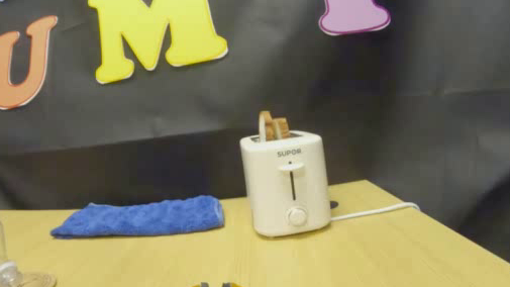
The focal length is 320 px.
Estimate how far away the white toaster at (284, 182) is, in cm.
49.4
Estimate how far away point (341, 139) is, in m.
0.678
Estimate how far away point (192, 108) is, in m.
0.737
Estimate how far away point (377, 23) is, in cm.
57.1
